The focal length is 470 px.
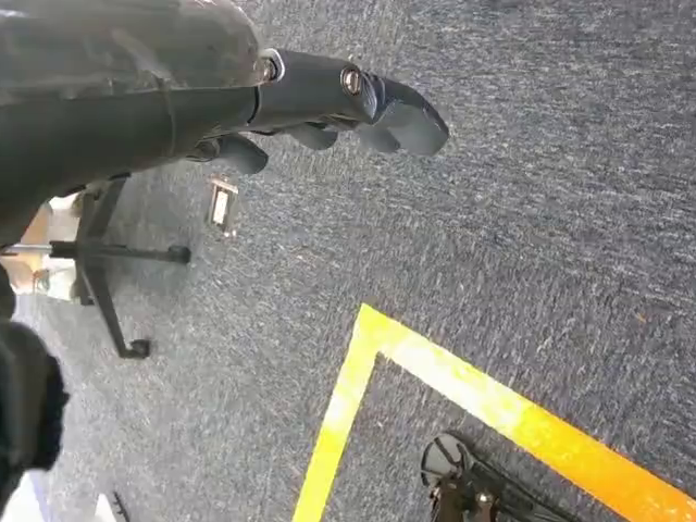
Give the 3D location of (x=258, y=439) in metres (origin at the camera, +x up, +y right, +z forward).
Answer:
(-0.334, -0.168, 0.868)

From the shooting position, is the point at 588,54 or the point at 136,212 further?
the point at 136,212

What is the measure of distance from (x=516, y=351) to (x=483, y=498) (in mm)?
169

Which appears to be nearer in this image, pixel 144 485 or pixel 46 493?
pixel 144 485

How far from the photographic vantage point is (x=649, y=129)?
49.3 cm

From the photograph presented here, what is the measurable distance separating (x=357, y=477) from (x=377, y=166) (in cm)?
47.0

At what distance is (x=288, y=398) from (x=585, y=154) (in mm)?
585

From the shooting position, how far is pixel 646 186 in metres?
0.494

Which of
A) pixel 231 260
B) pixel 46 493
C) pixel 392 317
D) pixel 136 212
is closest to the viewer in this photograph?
pixel 392 317

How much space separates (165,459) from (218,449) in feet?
0.748

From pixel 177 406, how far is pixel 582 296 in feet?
2.889

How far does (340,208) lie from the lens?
2.467 ft

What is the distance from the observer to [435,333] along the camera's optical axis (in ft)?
2.095

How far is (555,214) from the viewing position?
547mm

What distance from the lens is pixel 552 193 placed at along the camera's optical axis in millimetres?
548

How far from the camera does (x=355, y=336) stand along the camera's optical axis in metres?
0.728

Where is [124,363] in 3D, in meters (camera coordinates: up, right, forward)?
(-0.279, -0.605, 1.234)

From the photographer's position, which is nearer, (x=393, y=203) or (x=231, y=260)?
(x=393, y=203)

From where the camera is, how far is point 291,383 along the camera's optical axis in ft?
2.676

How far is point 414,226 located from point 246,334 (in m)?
0.418

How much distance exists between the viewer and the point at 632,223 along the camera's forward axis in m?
0.500

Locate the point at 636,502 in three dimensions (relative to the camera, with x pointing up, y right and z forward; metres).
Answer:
(-0.243, 0.288, 0.487)

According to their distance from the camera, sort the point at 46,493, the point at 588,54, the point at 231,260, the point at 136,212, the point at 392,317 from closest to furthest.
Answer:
the point at 588,54 < the point at 392,317 < the point at 231,260 < the point at 136,212 < the point at 46,493
